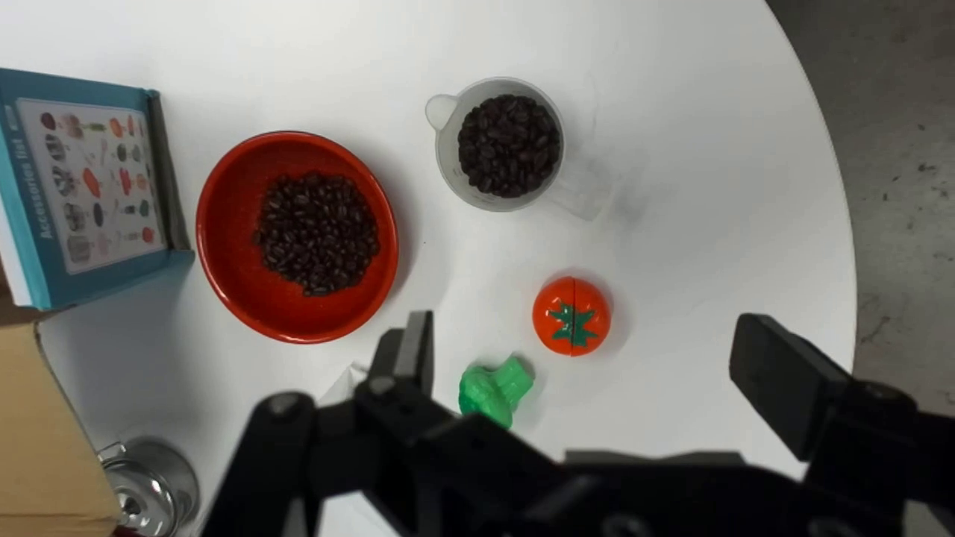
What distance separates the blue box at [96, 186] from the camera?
Somewhere near 15.4 inches.
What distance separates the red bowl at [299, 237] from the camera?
Somewhere near 18.1 inches.
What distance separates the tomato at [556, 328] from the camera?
Somewhere near 15.9 inches.
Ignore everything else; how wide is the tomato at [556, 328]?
Close to 2.3 inches.
